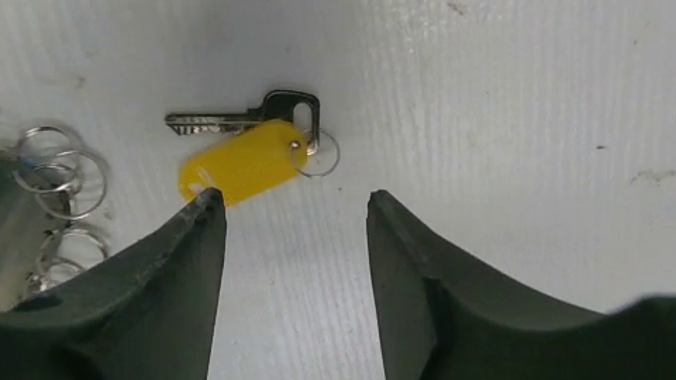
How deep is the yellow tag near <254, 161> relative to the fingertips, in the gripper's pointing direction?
3 cm along the approach axis.

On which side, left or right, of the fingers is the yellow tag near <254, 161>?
Easy: left.

